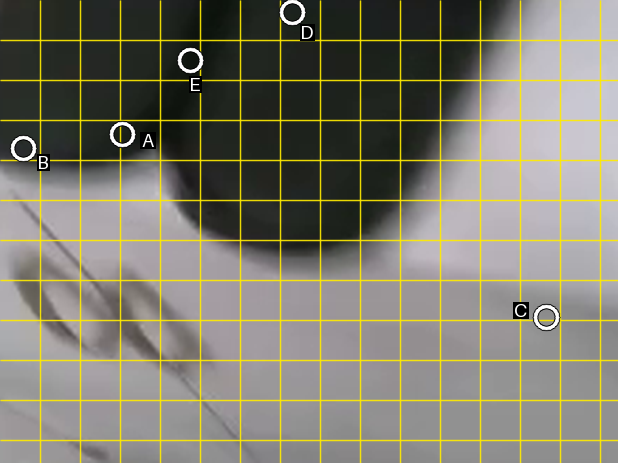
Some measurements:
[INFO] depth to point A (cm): 30.4
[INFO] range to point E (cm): 31.4
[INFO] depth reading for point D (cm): 31.0
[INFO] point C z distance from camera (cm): 27.5
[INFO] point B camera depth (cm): 30.8
